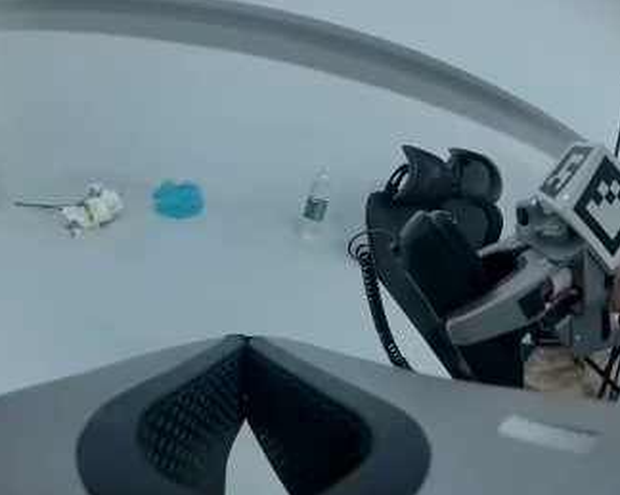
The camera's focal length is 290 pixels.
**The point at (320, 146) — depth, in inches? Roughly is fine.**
Roughly 46 in from the viewpoint.

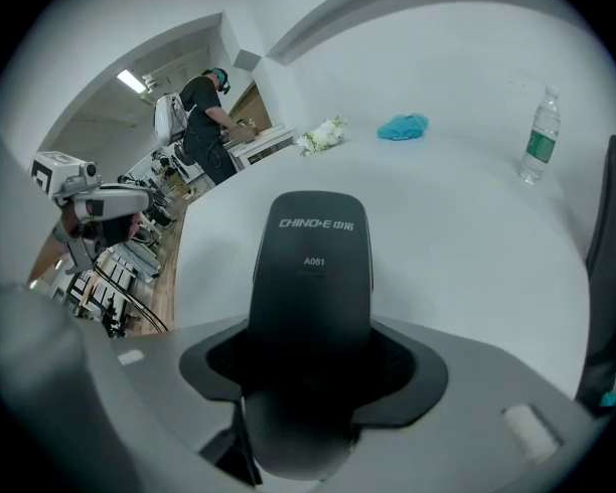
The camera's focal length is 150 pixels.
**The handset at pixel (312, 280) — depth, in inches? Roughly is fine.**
Roughly 3 in from the viewpoint.

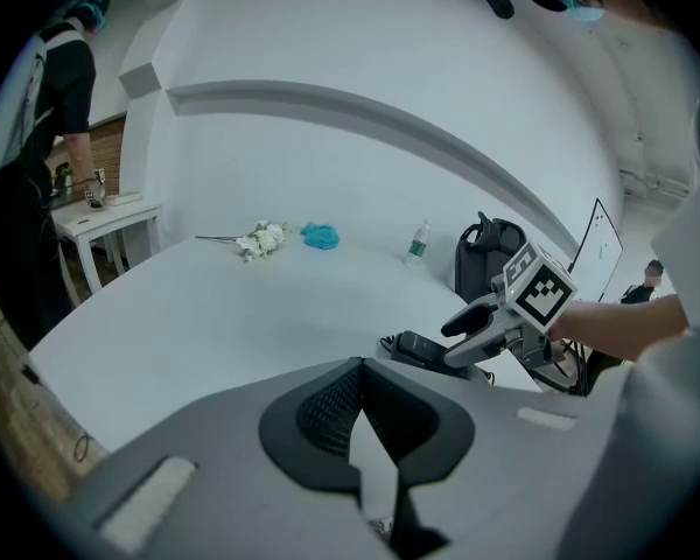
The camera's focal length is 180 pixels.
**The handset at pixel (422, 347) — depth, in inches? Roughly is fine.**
Roughly 10 in from the viewpoint.

